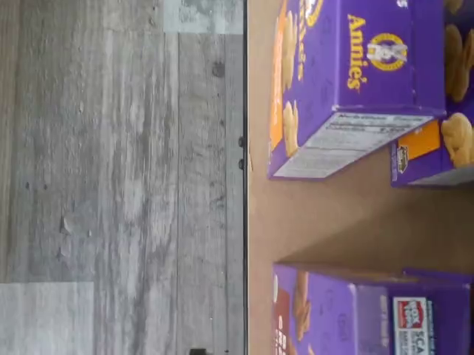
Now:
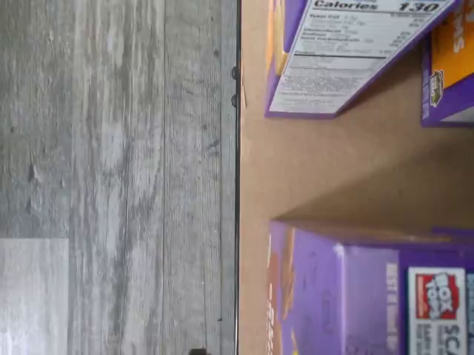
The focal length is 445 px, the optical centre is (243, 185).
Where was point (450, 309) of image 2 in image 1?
[418, 321]
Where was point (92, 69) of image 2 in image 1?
[117, 136]
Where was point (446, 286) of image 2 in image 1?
[415, 308]
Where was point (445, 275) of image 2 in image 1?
[415, 301]
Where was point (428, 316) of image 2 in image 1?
[405, 326]
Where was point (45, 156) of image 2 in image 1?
[74, 209]
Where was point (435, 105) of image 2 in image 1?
[402, 172]
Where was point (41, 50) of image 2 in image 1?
[72, 119]
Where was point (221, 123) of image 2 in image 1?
[226, 180]
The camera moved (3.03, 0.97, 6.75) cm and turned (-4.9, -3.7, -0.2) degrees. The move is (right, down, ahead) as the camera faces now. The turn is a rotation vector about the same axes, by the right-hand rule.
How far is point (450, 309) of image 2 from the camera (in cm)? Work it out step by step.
Same point in image 1: (418, 321)
Lens distortion: small
Corrected for the turn = (418, 321) rotated by (4.9, 3.7, 0.2) degrees = (447, 284)
Parallax in y = 284 - 309 = -25 px
Pixels from centre = 284 - 185 = 99 px
Depth = (focal length * move down - pixels from centre * move ahead) / parallax = (445 * 0.97 - 99 * 6.75) / (-25) = (431.65 - 668.25) / (-25) = -236.6 / (-25) = 9.5 cm
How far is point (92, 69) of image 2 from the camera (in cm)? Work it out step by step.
Same point in image 1: (117, 136)
Lens distortion: small
Corrected for the turn = (117, 136) rotated by (4.9, 3.7, 0.2) degrees = (146, 98)
Parallax in x = 146 - 92 = 54 px
Pixels from centre = 146 - 243 = -97 px
Depth = (focal length * move right - pixels from centre * move ahead) / parallax = (445 * 3.03 - (-97) * 6.75) / 54 = (1348.35 - (-654.75)) / 54 = 2003.1 / 54 = 37.1 cm
